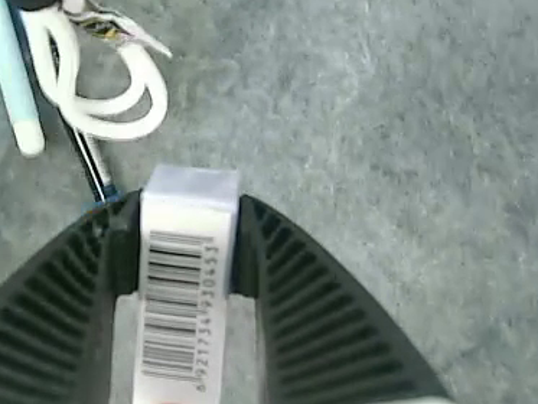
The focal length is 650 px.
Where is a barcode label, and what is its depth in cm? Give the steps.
Pixel: (175, 312)
Endpoints: (144, 304), (199, 309)
Apparent span = √((199 − 144)² + (309 − 304)²) = 55 px
Actual span ≈ 1.0 cm
Depth = focal length × actual span / apparent span = 650 × 1.0 / 55 = 11.8 cm
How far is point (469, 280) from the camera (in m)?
0.297
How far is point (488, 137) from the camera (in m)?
0.300
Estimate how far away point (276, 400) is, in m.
0.084
